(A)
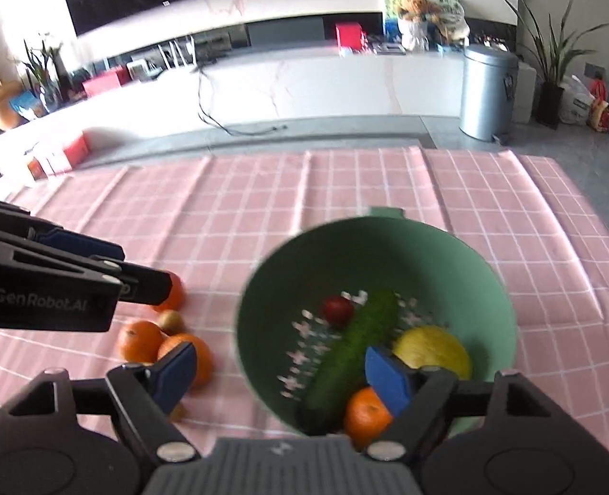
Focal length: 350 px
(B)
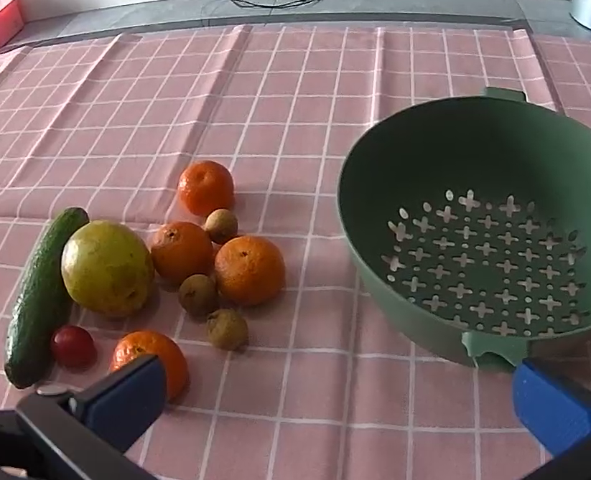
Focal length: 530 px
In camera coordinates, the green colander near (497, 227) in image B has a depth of thirty-seven centimetres.
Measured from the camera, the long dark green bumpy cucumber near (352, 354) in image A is twenty-four centimetres away.
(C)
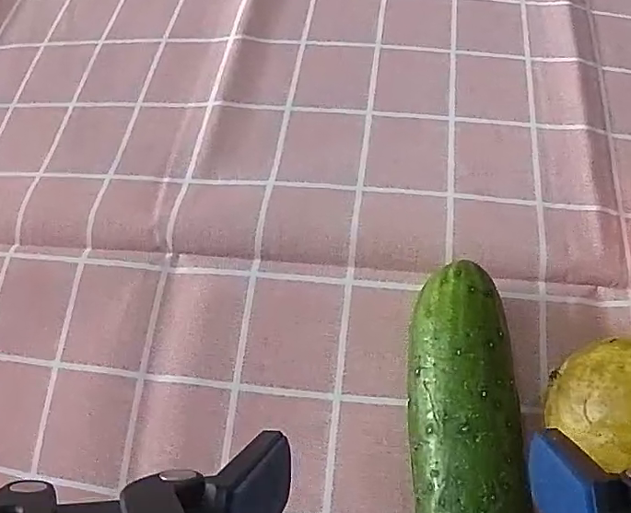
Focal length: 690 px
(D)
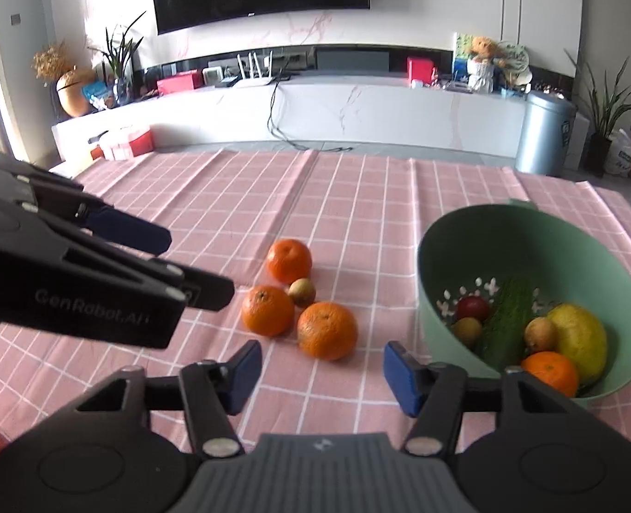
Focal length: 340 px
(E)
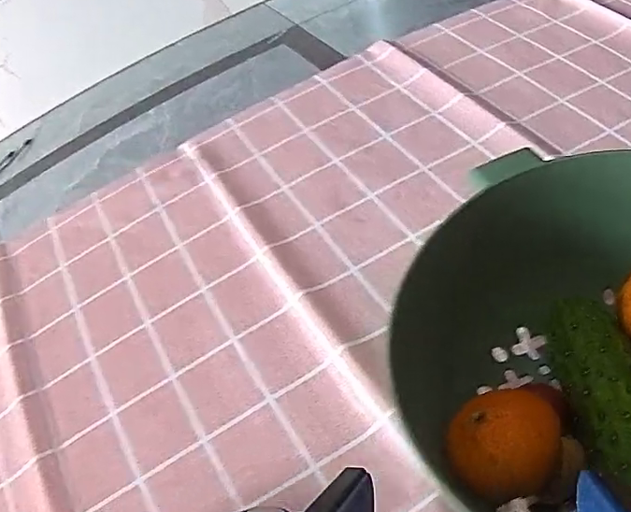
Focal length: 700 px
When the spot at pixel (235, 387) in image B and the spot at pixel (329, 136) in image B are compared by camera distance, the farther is the spot at pixel (329, 136) in image B.
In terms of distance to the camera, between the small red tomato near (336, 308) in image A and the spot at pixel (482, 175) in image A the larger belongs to the spot at pixel (482, 175) in image A.
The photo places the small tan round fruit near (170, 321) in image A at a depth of thirty-one centimetres.
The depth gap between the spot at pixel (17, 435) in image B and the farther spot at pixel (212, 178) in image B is thirty-two centimetres.
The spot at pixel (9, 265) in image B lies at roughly forty centimetres from the camera.
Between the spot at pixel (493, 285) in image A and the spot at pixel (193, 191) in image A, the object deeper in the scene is the spot at pixel (193, 191) in image A.
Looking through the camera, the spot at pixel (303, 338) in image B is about thirty-three centimetres away.
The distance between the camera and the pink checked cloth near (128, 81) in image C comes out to thirty-four centimetres.
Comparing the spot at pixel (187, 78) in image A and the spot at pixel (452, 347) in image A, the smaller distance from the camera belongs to the spot at pixel (452, 347) in image A.
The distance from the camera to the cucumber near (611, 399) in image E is twenty-four centimetres.
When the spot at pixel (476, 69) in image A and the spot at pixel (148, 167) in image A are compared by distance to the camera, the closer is the spot at pixel (148, 167) in image A.
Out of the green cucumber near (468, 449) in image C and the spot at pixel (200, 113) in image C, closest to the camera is the green cucumber near (468, 449) in image C.
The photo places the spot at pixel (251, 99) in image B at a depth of fifty-two centimetres.
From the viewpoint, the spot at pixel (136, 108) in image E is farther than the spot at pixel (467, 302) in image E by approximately one hundred fifteen centimetres.
